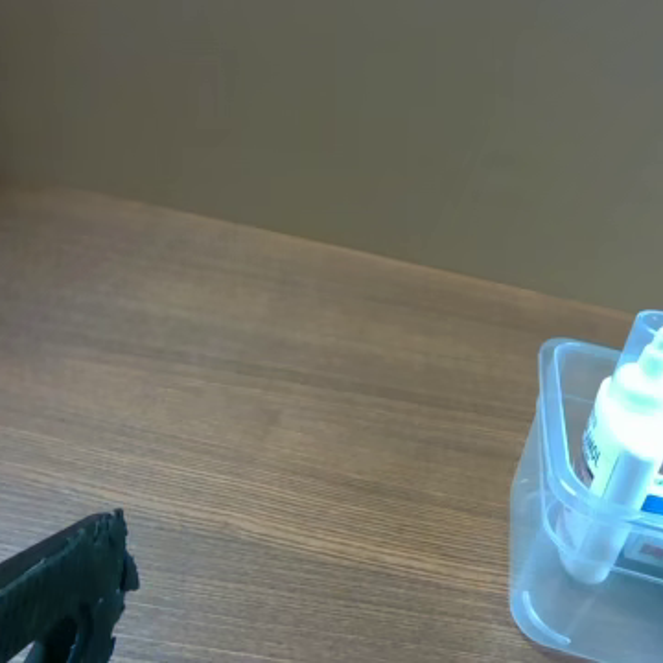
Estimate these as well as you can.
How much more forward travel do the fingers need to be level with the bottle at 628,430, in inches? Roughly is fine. 6
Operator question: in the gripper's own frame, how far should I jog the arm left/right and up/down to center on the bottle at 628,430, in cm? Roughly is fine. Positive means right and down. (9, 8)
